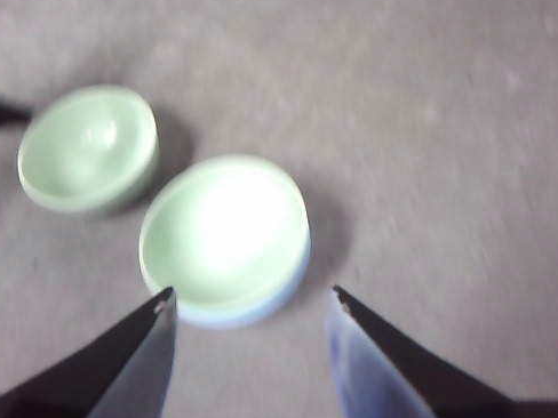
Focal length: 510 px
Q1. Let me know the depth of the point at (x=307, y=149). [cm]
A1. about 50.4 cm

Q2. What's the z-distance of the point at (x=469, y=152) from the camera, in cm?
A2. about 47.5 cm

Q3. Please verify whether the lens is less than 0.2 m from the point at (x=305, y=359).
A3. no

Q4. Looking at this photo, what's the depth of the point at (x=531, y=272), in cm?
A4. about 41.7 cm

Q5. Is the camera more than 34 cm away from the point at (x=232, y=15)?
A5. yes

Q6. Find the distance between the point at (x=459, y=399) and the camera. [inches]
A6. about 3.2 in

